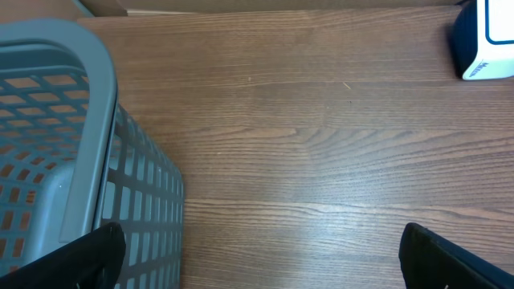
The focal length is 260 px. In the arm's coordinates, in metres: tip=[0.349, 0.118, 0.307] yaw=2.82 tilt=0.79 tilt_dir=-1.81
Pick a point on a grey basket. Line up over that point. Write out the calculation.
Grey basket: at (90, 176)
Going straight down, the gripper lands at: (274, 236)
Error right in the image: about -0.099 m
Error up in the image: about 0.031 m
Image right, in the arm's axes = (cos(yaw), sin(yaw)) = (cos(2.82), sin(2.82)) = (-0.949, 0.316)
Image up, in the arm's axes = (-sin(yaw), cos(yaw)) = (-0.316, -0.949)
Move = error right * image right + error up * image up = -0.099 * (-0.949, 0.316) + 0.031 * (-0.316, -0.949) = (0.084, -0.061) m
Goal = tip + move = (0.349, 0.118) + (0.084, -0.061) = (0.433, 0.057) m
Distance to move = sqrt(0.084^2 + (-0.061)^2) = 0.104 m
Lined up before moving (within 0.02 m)? 0.104 >= 0.02, so no
